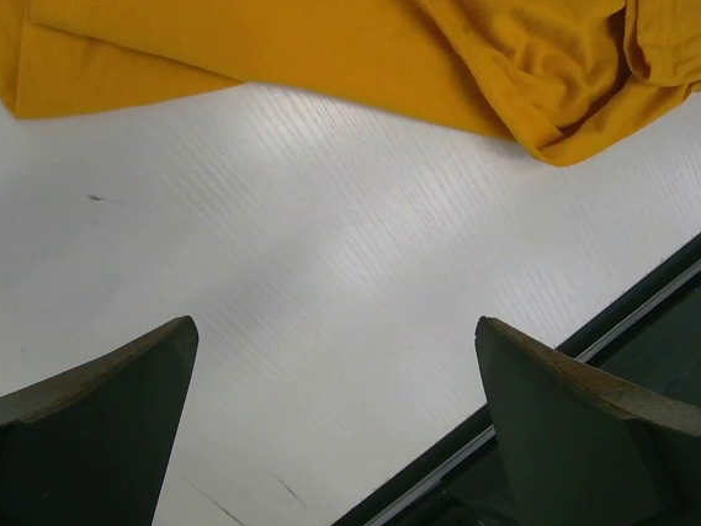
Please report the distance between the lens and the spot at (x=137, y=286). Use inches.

about 10.6 in

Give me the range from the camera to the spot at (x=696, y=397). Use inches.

about 15.7 in

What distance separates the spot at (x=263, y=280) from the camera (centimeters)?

about 28.5 cm

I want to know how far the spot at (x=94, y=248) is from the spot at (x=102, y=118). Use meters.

about 0.068 m

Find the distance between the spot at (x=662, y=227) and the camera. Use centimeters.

about 34.8 cm

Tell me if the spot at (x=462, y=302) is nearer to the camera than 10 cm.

no

